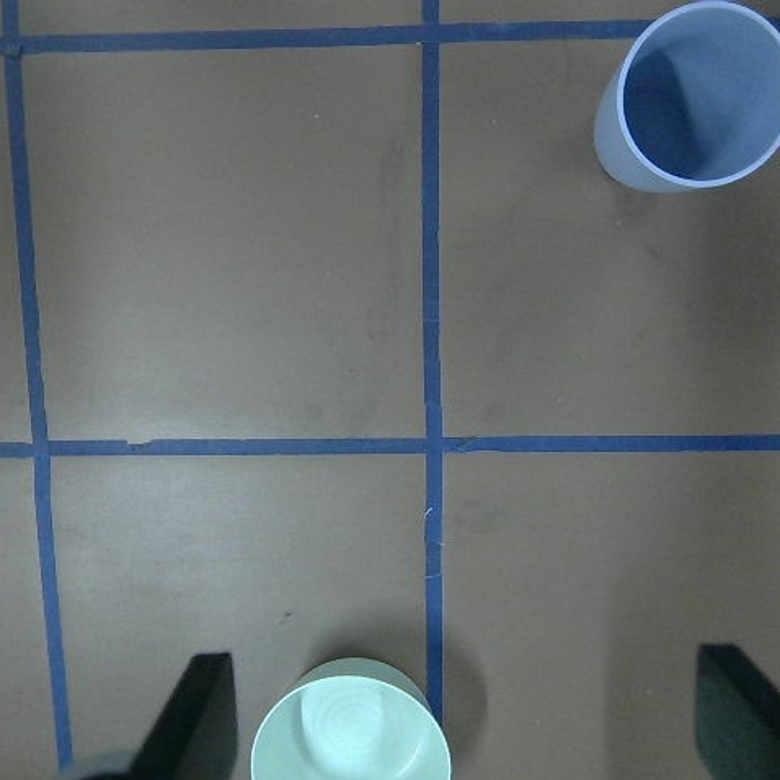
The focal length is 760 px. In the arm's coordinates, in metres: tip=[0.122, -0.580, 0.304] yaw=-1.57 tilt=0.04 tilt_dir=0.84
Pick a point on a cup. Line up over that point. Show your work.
Cup: pixel (697, 106)
Where the gripper would land: (441, 444)
Offset right in the image ≈ 0.144 m
Offset up in the image ≈ 0.189 m
Image right, in the arm's axes = (cos(yaw), sin(yaw)) = (cos(-1.57), sin(-1.57)) = (0.001, -1.000)
Image up, in the arm's axes = (-sin(yaw), cos(yaw)) = (1.000, 0.001)
Move = offset right * image right + offset up * image up = 0.144 * (0.001, -1.000) + 0.189 * (1.000, 0.001) = (0.189, -0.144) m
New position = tip + move = (0.122, -0.580) + (0.189, -0.144) = (0.311, -0.724) m
Length of the move = sqrt(0.189^2 + (-0.144)^2) = 0.238 m
Already lined up (within 0.02 m)? 0.238 >= 0.02, so no
